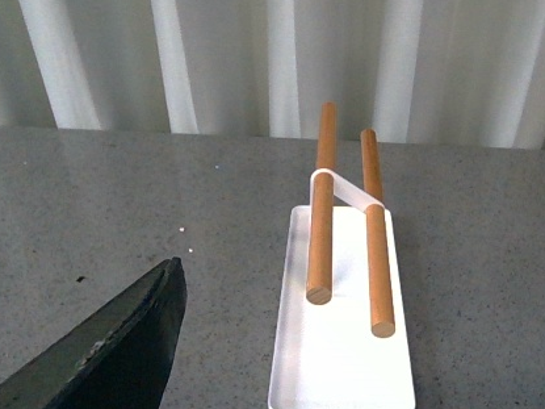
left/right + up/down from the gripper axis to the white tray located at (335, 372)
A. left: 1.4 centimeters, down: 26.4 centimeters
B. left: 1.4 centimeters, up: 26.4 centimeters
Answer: A
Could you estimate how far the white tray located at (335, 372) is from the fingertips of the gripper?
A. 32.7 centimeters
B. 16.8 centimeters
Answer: A
